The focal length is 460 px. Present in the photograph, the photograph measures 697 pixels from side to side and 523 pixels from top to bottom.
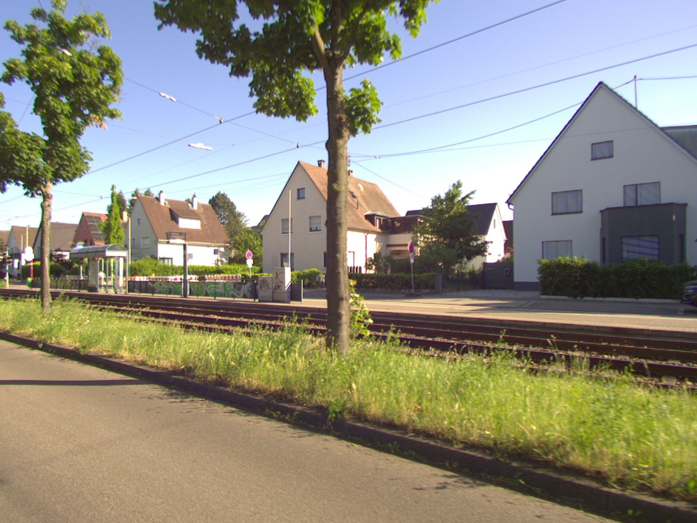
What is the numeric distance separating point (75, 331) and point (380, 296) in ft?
64.3

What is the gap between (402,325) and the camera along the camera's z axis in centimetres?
1297

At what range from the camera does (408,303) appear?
2311 centimetres

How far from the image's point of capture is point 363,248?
4027 cm

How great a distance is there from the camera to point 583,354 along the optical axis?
28.8 ft

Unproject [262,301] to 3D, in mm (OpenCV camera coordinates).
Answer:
(-3706, 1648, 19292)

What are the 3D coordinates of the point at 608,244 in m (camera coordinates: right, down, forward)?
(13.58, -0.88, 25.45)

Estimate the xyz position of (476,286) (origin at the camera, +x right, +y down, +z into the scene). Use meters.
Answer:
(8.55, 1.64, 31.69)

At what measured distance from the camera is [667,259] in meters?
24.0

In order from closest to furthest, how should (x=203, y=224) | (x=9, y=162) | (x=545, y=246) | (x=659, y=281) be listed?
1. (x=9, y=162)
2. (x=659, y=281)
3. (x=545, y=246)
4. (x=203, y=224)

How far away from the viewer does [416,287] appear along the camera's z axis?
27042 millimetres

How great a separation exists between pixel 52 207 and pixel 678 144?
28.2 m

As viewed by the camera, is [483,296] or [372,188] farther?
[372,188]

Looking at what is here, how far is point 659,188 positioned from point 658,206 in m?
1.69

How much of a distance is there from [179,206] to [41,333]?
5478 cm

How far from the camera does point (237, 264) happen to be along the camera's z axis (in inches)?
2499

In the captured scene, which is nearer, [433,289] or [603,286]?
[603,286]

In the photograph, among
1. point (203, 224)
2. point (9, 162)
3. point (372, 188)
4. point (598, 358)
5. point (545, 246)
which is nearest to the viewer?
point (598, 358)

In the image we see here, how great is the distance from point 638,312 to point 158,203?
5468cm

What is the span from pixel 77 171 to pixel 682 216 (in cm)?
2685

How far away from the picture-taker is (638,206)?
25817 millimetres

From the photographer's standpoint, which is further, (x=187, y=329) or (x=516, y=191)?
(x=516, y=191)

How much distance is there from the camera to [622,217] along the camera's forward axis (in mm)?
24956
